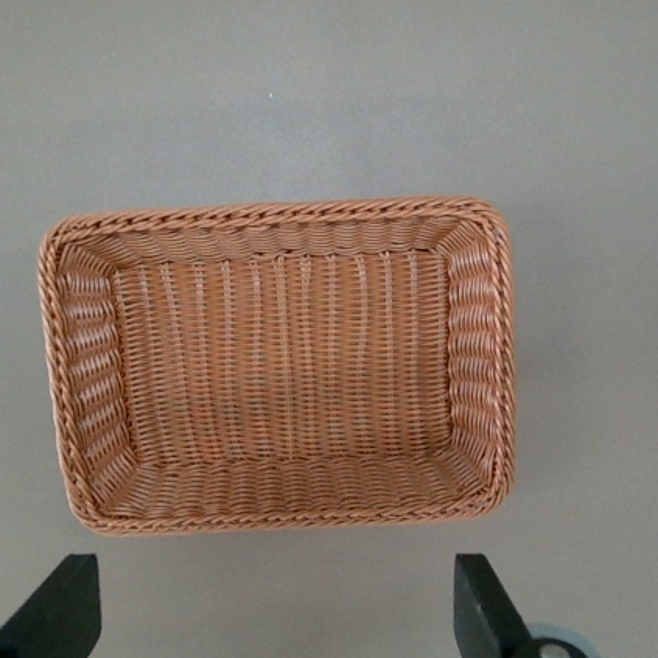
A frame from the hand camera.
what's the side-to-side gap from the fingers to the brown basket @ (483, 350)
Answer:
Right 14cm
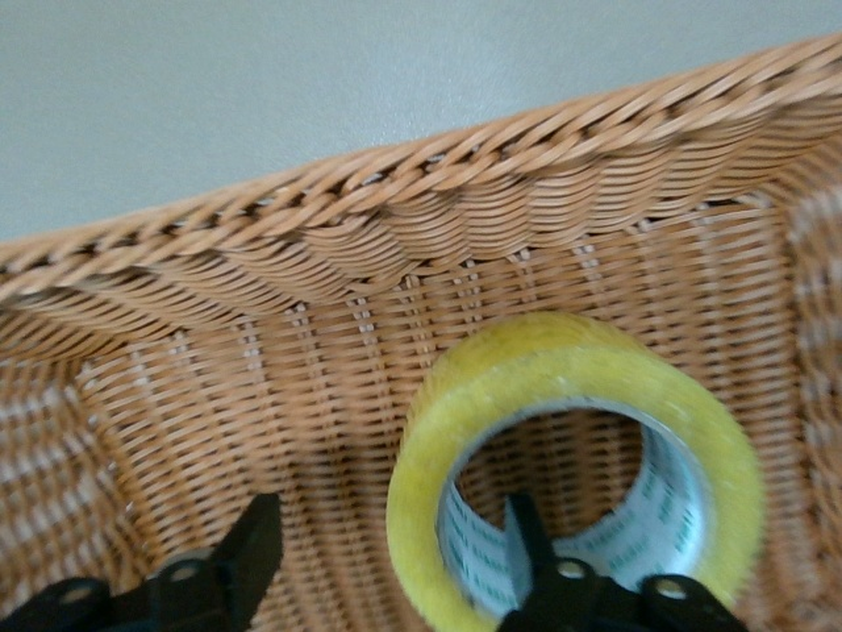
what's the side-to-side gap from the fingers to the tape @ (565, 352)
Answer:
Right 5cm
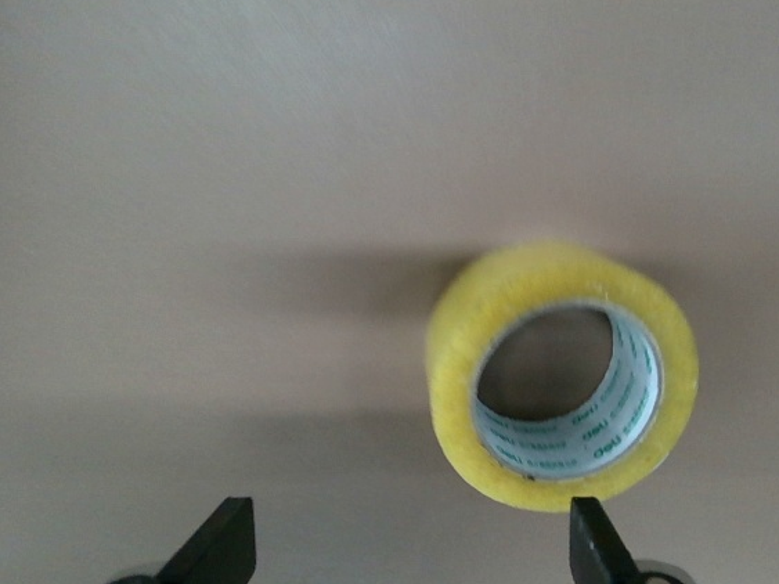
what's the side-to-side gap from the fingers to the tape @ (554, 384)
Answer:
Right 6cm
